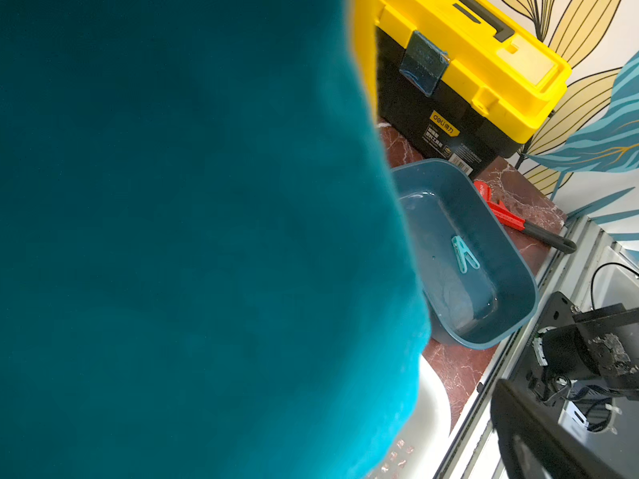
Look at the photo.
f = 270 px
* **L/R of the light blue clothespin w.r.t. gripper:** right
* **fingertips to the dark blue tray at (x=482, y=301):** 36 centimetres
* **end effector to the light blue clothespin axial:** 30 centimetres
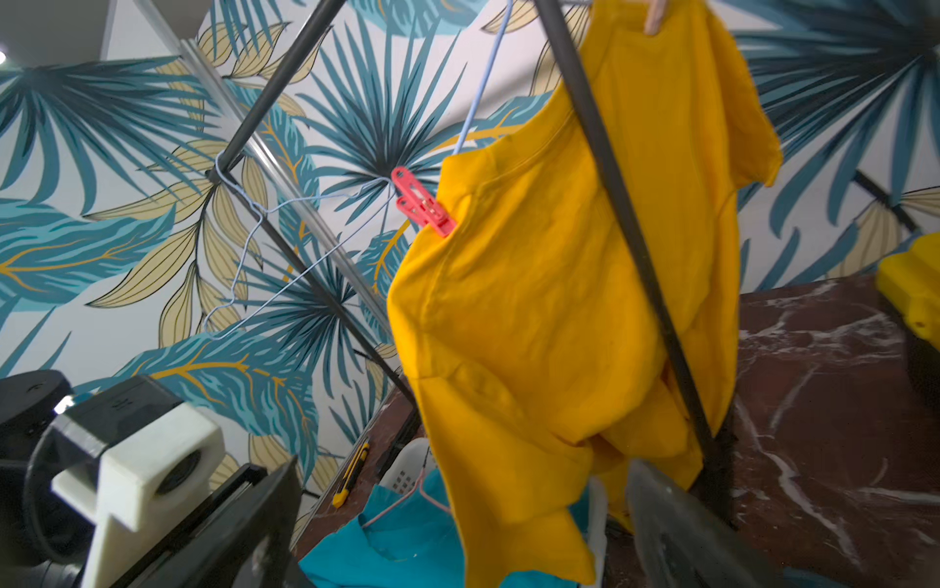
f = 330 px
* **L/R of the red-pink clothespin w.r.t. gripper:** left
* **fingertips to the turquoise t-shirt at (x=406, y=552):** 42 centimetres
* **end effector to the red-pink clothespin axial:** 15 centimetres
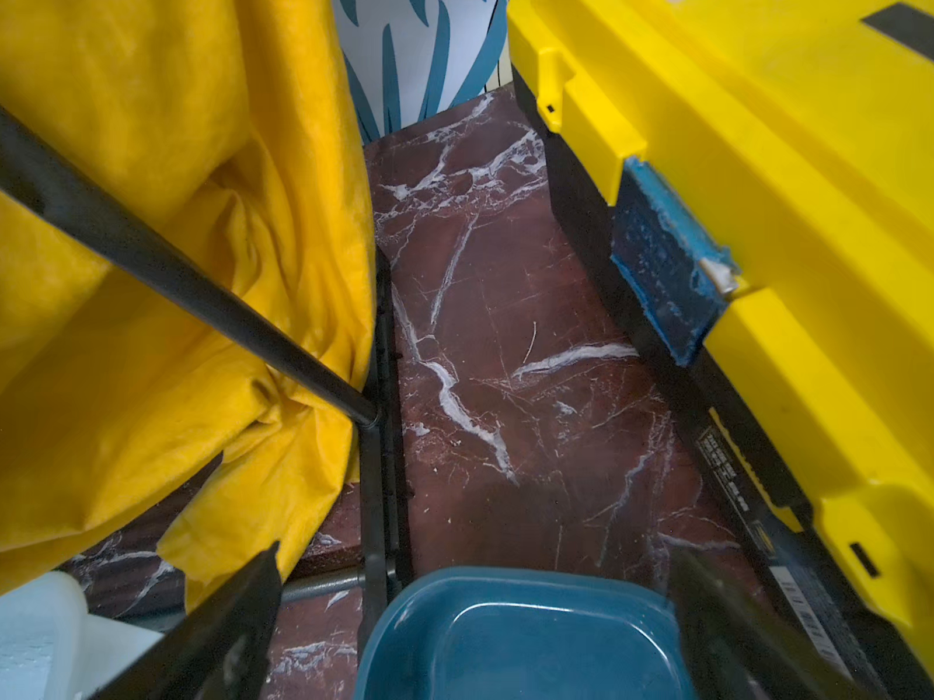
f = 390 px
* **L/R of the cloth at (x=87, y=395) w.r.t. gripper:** left
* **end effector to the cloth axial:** 8 centimetres
